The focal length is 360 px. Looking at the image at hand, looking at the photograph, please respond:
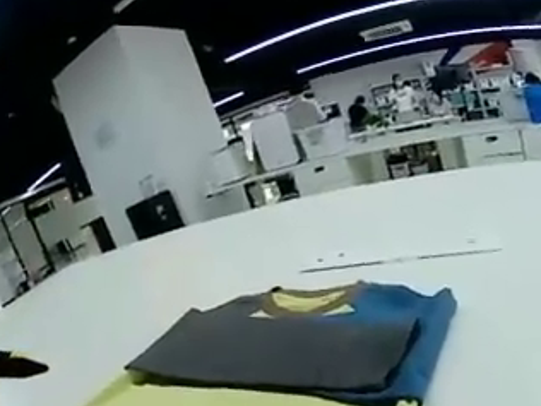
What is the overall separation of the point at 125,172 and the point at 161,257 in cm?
223.3

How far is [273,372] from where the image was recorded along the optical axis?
0.29 m

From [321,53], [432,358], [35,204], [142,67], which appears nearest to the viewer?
[432,358]

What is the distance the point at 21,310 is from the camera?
1.05 metres

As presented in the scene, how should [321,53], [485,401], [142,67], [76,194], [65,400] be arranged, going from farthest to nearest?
[321,53] → [76,194] → [142,67] → [65,400] → [485,401]

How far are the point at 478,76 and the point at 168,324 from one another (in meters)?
5.99

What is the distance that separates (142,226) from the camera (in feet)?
9.15

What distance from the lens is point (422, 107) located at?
5.35m

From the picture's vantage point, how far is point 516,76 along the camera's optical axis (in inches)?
174.10

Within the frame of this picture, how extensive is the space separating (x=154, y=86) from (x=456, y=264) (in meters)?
3.01

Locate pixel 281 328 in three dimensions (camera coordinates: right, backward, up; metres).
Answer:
(0.013, -0.367, -0.132)

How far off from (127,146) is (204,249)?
2359mm

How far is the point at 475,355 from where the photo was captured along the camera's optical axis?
0.768 feet

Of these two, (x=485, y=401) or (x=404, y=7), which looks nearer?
(x=485, y=401)

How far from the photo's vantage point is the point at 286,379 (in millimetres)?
275

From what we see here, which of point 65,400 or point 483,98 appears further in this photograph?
point 483,98

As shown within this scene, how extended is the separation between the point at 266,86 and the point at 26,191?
14.489ft

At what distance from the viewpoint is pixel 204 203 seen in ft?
9.95

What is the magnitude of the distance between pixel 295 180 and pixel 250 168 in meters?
0.42

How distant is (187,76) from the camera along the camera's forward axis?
132.38 inches

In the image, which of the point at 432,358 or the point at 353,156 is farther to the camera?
the point at 353,156

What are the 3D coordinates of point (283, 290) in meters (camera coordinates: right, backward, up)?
(0.018, -0.469, -0.115)

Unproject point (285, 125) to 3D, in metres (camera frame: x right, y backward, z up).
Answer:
(0.105, -2.511, 0.548)
